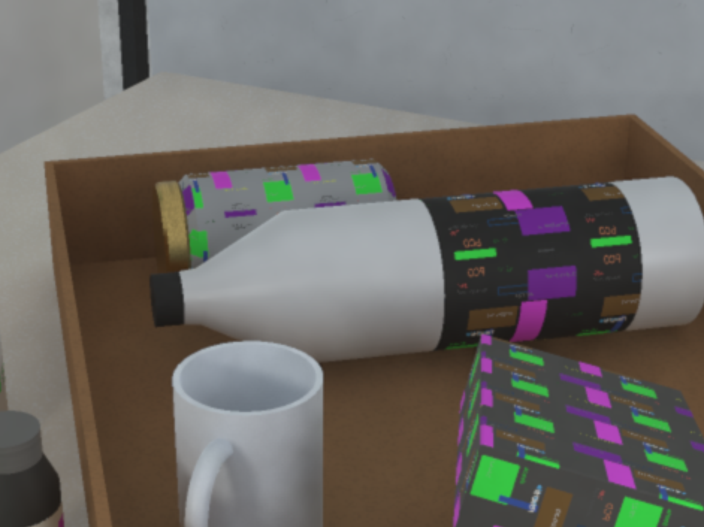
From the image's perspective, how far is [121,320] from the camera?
0.91 metres

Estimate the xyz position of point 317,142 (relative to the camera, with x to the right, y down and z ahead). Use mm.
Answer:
(-23, -79, 982)

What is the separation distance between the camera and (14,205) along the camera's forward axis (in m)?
1.07

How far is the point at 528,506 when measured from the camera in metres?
0.56

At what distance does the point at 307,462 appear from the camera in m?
0.66

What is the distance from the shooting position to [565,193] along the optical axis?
86.4cm

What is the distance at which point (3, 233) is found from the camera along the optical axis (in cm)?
102.9

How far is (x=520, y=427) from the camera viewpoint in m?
0.59

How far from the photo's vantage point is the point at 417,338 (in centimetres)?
83.7

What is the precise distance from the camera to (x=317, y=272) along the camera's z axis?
809 mm

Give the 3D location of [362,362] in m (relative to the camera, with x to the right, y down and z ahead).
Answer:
(0.006, 0.057, 0.862)
